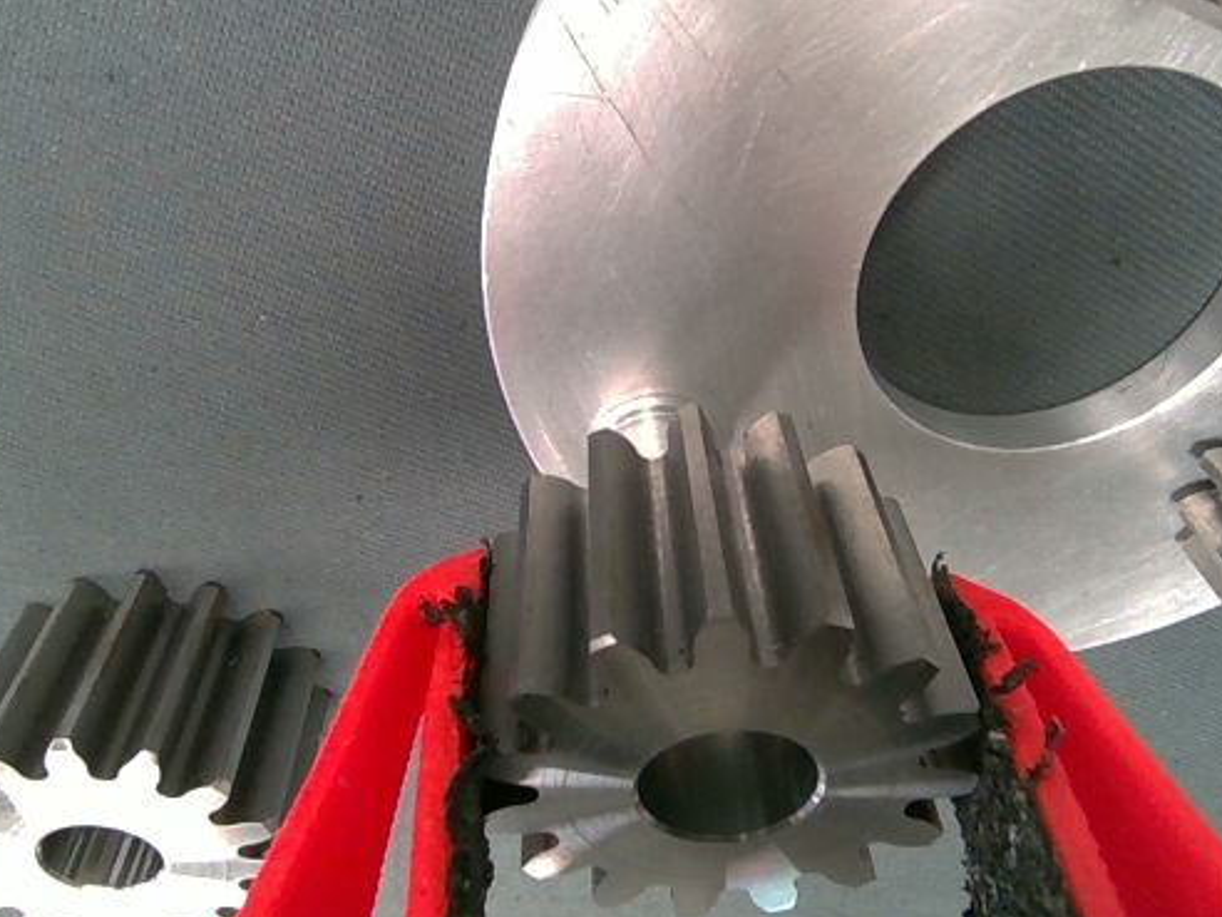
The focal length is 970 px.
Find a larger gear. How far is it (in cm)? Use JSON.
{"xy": [728, 692], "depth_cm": 7.5}
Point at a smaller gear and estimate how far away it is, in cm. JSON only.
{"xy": [115, 774], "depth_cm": 12.4}
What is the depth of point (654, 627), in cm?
7.6
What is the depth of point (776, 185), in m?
0.108
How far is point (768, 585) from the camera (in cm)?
7.9
